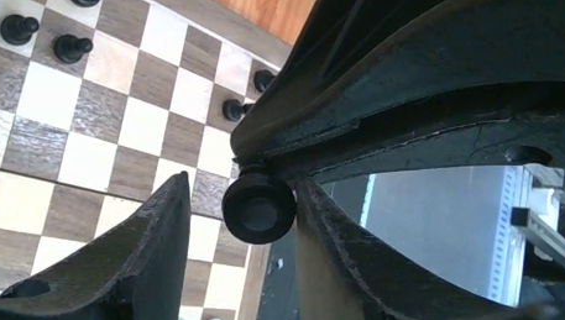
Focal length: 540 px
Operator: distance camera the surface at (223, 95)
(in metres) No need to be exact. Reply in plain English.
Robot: The surface at (223, 95) sits 0.37 m from the camera.
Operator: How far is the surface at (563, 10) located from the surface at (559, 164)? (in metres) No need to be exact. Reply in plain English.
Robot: Straight-line distance, the surface at (563, 10) to the surface at (559, 164): 0.05 m.
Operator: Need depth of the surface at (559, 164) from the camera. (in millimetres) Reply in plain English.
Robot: From the lens, the surface at (559, 164) is about 115 mm away.
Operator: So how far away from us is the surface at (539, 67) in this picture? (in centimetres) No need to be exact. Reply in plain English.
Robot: Seen from the camera, the surface at (539, 67) lies at a depth of 9 cm.
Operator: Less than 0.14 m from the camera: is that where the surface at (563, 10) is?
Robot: Yes.
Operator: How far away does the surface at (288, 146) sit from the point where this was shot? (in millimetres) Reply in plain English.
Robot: The camera is separated from the surface at (288, 146) by 143 mm.
